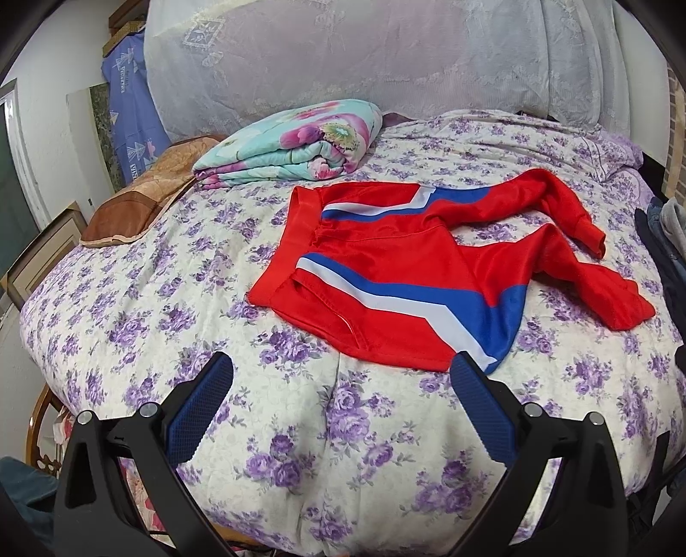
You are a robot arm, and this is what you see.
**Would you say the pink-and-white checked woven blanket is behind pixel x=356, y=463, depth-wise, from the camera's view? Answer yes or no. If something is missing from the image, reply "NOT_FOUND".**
NOT_FOUND

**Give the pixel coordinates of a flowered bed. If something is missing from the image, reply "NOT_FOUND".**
x=172, y=307

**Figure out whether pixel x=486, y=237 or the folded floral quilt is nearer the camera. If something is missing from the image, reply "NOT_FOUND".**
pixel x=486, y=237

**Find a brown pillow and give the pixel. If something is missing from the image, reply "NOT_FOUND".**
x=141, y=201

